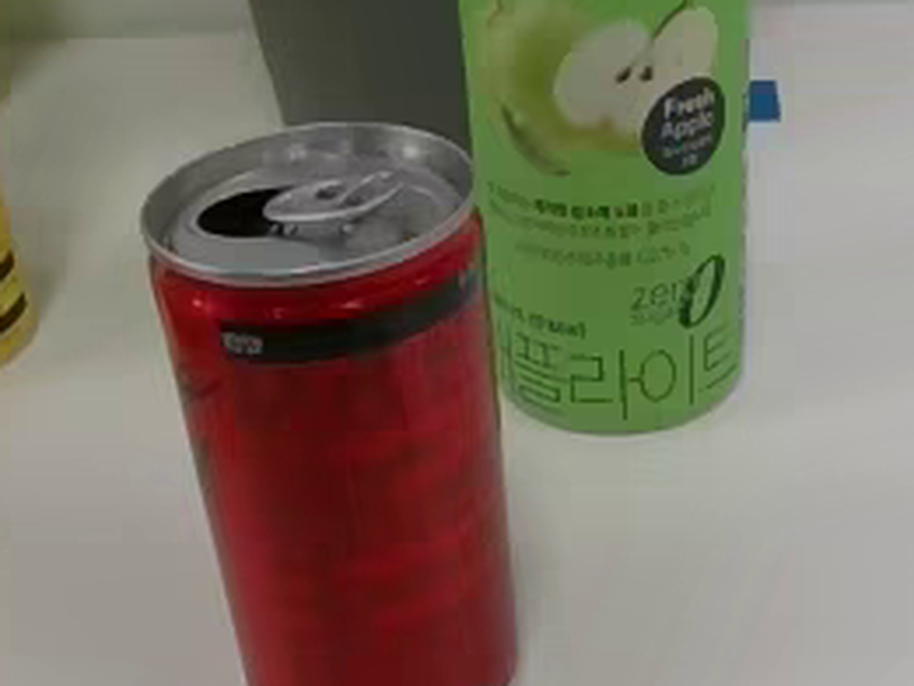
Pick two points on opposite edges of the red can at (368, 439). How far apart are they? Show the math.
Real size ≈ 4.8 cm
Endpoints: (202, 466), (496, 419)
Apparent size = √((496 − 202)² + (466 − 419)²) = 298 px
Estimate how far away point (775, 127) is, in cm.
47.7
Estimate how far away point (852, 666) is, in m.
0.262
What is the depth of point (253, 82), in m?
0.552
